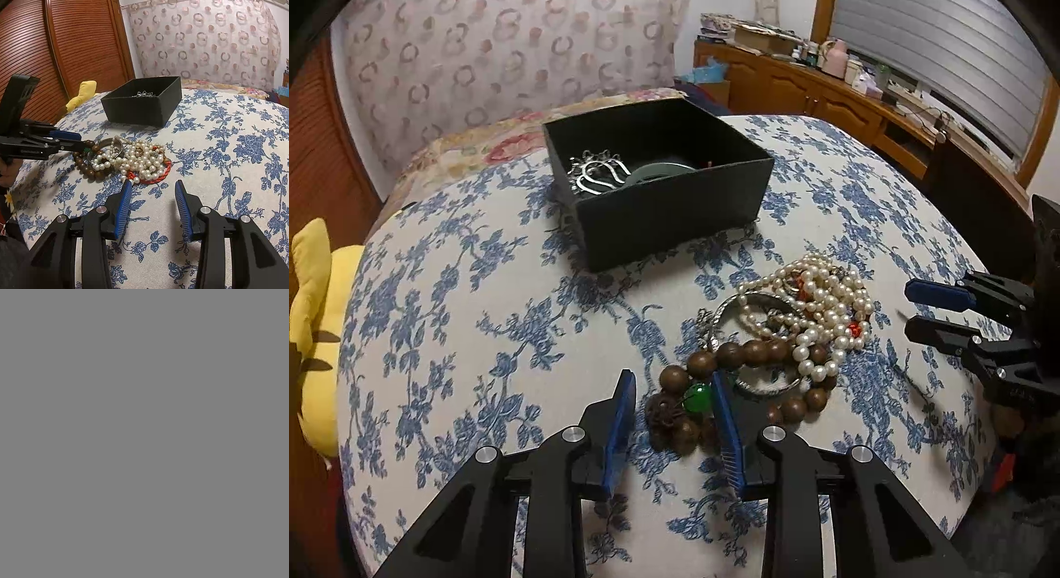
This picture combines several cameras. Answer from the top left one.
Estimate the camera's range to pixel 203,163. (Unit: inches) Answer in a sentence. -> Pixel 203,163 lies at roughly 6.1 inches from the camera.
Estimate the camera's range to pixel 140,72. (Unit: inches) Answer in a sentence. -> Pixel 140,72 lies at roughly 87.3 inches from the camera.
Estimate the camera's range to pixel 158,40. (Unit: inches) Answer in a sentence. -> Pixel 158,40 lies at roughly 66.7 inches from the camera.
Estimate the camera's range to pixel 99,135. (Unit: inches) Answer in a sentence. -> Pixel 99,135 lies at roughly 10.3 inches from the camera.
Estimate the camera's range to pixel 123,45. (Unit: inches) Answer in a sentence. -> Pixel 123,45 lies at roughly 46.7 inches from the camera.
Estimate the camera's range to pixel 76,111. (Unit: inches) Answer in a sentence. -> Pixel 76,111 lies at roughly 16.6 inches from the camera.
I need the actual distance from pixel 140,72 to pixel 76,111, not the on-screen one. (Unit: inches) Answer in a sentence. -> The direct distance between pixel 140,72 and pixel 76,111 works out to 84.5 inches.
